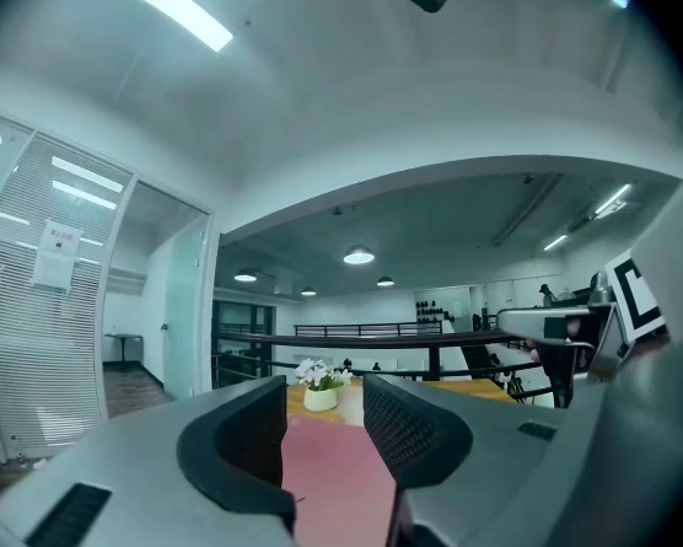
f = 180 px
How far is point column 291, row 216 from me, looking through this camera?
About 1.83 m from the camera.
Depth of point column 221, row 256 from the viewer?
That's 4.20 m.
How far does the camera sit from point column 172, row 149?
Maybe 1.38 m.
Tell me the distance from the viewpoint to point column 482, row 296.
It's roughly 5.59 m from the lens.
From where this photo was taken, how far away is point column 274, row 221?
About 1.88 m.
Along the viewing direction, how far away is point column 320, row 444?
That's 0.38 m.
